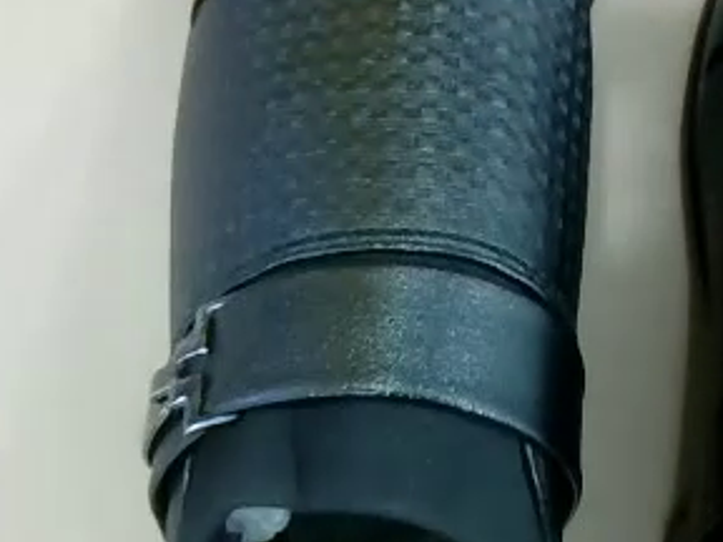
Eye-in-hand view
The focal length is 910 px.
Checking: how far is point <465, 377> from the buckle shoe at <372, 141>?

About 4.4 centimetres, straight-line.

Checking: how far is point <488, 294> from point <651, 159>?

About 9.6 centimetres, straight-line.

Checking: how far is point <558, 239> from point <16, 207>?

About 14.0 centimetres, straight-line.

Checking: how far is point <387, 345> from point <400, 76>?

About 5.0 centimetres, straight-line.

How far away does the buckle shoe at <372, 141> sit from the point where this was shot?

Looks like 14.9 centimetres.

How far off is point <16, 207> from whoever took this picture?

Its depth is about 22.2 centimetres.

